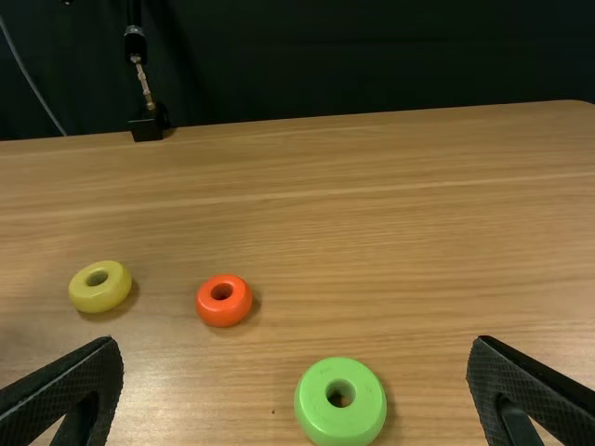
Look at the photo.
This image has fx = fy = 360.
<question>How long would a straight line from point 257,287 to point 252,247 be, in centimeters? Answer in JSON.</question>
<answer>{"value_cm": 5.3}</answer>
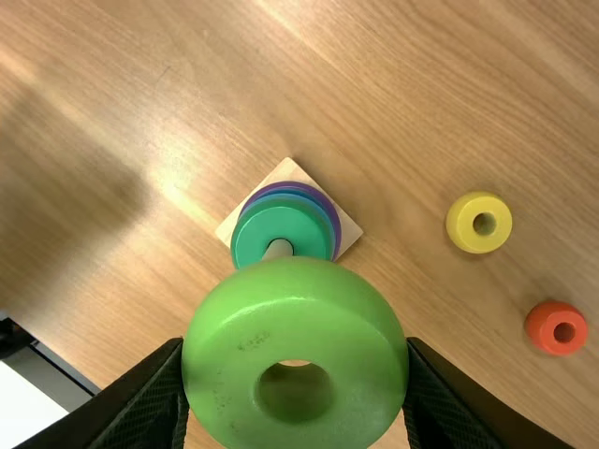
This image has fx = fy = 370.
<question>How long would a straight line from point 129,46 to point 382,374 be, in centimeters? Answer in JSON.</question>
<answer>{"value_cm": 31.3}</answer>
